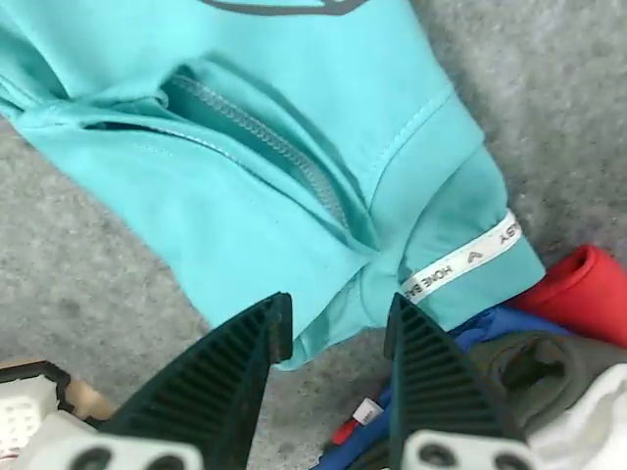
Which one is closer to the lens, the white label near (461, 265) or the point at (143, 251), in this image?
the white label near (461, 265)

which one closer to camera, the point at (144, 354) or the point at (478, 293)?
the point at (478, 293)

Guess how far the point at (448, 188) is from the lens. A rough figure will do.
16 centimeters

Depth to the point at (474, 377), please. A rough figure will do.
9 centimeters

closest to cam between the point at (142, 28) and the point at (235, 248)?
the point at (142, 28)

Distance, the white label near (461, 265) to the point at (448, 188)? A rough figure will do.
3 centimeters

